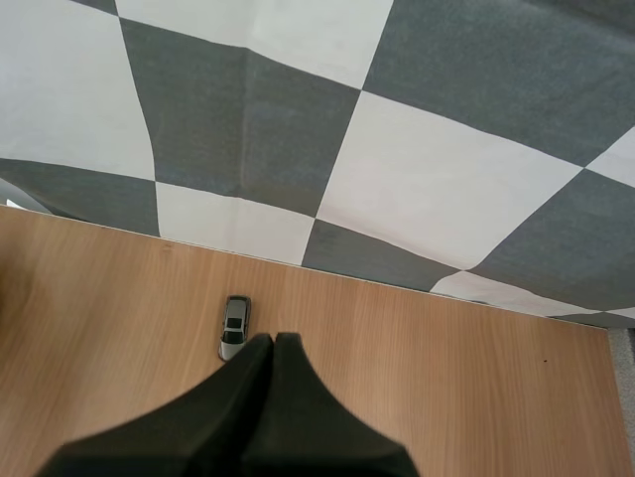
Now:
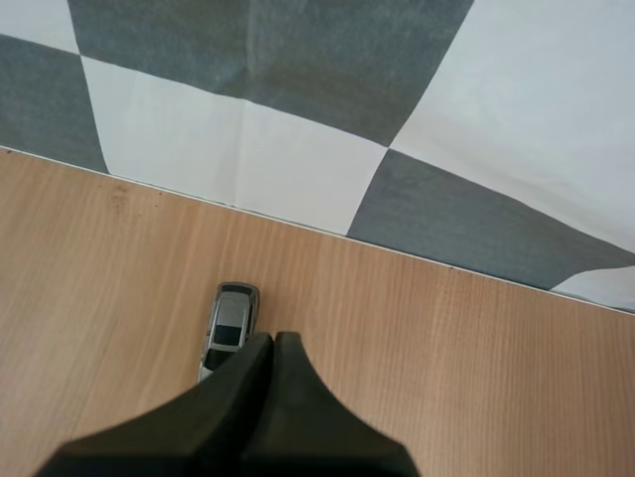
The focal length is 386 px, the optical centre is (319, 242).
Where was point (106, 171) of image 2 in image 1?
[159, 236]
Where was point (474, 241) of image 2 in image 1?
[373, 264]
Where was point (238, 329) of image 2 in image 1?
[240, 319]
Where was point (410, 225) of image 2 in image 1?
[336, 257]
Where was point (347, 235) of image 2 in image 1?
[301, 265]
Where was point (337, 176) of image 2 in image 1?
[291, 233]
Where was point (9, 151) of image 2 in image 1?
[103, 227]
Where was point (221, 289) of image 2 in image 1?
[229, 299]
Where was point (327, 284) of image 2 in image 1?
[290, 294]
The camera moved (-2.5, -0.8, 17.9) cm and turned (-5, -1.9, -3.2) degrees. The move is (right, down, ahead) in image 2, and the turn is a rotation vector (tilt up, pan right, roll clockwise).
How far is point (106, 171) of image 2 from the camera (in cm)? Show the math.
Match in image 1: (159, 236)
Lens distortion: small
Corrected for the turn = (159, 236) rotated by (5, 1.9, 3.2) degrees = (174, 194)
Disparity in x = 174 − 106 = 68 px
Pixels from centre = 174 − 319 = -145 px
Depth = (focal length × move right − pixels from centre × move ahead) / disparity = (386 × (-2.5) − (-145) × 17.9) / 68 = (-965 − (-2595.5)) / 68 = 1630.5 / 68 = 24.0 cm
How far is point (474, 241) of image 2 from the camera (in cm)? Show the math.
Match in image 1: (373, 264)
Lens distortion: small
Corrected for the turn = (373, 264) rotated by (5, 1.9, 3.2) degrees = (386, 234)
Disparity in x = 386 − 474 = -88 px
Pixels from centre = 386 − 319 = 67 px
Depth = (focal length × move right − pixels from centre × move ahead) / disparity = (386 × (-2.5) − 67 × 17.9) / (-88) = (-965 − 1199.3) / (-88) = -2164.3 / (-88) = 24.6 cm
